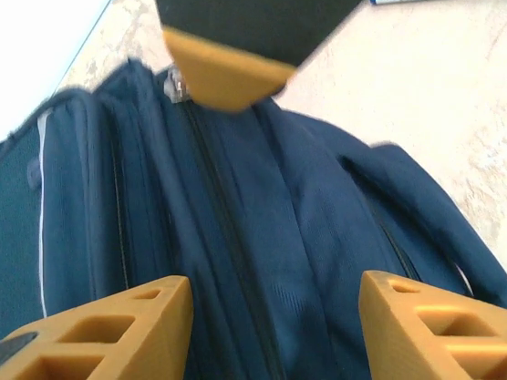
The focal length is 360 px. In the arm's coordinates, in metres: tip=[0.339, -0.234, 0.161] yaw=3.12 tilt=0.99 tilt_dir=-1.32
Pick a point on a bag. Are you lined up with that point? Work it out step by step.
Bag: pixel (122, 188)
Where the gripper would land if lowered straight down: (311, 302)
Offset right in the image ≈ -0.056 m
Offset up in the image ≈ 0.035 m
Image right, in the arm's axes = (cos(yaw), sin(yaw)) = (cos(3.12), sin(3.12)) = (-1.000, 0.022)
Image up, in the arm's axes = (-sin(yaw), cos(yaw)) = (-0.022, -1.000)
Move = offset right × image right + offset up × image up = -0.056 × (-1.000, 0.022) + 0.035 × (-0.022, -1.000) = (0.055, -0.036) m
Target = tip + move = (0.339, -0.234) + (0.055, -0.036) = (0.394, -0.270) m
Distance to move = √(0.055² + (-0.036)²) = 0.066 m
Lined up (within 0.02 m)? 0.066 ≥ 0.02, so no
